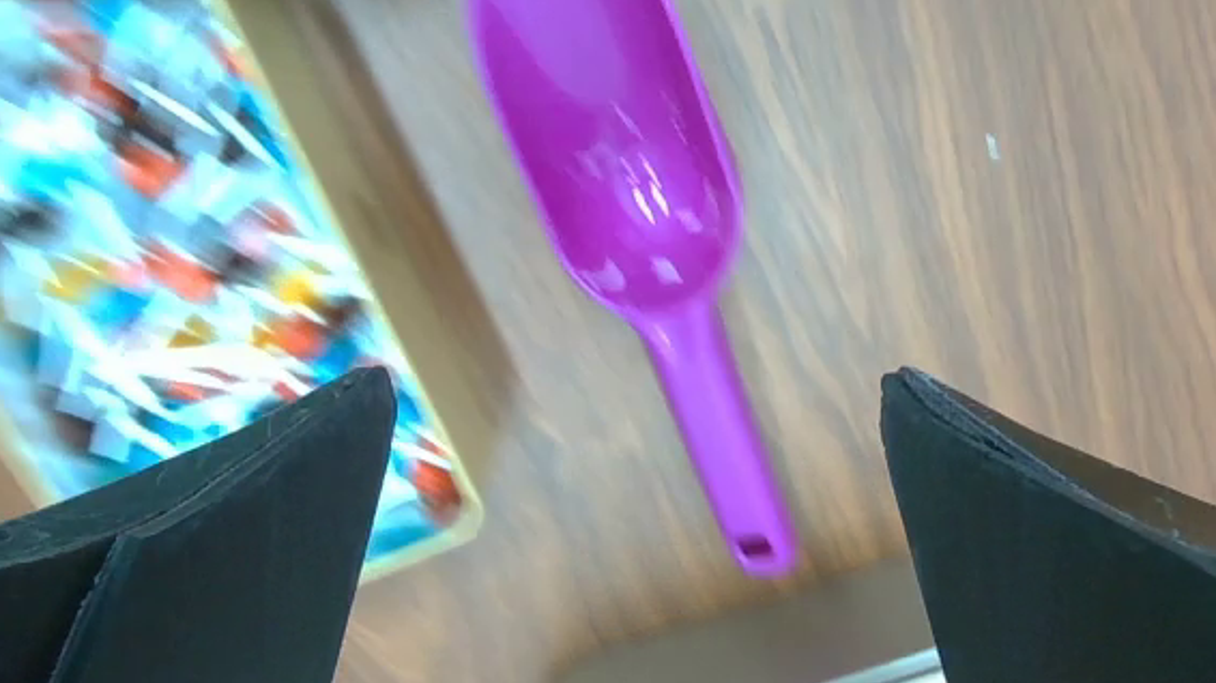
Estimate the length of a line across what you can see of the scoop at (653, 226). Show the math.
Real size ≈ 5.5 cm
Endpoints: (565, 264), (737, 191)
Size in the image = √((737 − 565)² + (264 − 191)²) = 187 px
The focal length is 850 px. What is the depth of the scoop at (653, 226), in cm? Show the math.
Depth = focal length × real size / size in the image = 850 × 5.5 / 187 = 25.0 cm
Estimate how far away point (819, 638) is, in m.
0.295
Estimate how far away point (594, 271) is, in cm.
25.1
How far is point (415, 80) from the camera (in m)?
0.269
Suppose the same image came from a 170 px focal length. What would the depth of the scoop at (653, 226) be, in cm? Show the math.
Depth = focal length × real size / size in the image = 170 × 5.5 / 187 = 5.0 cm
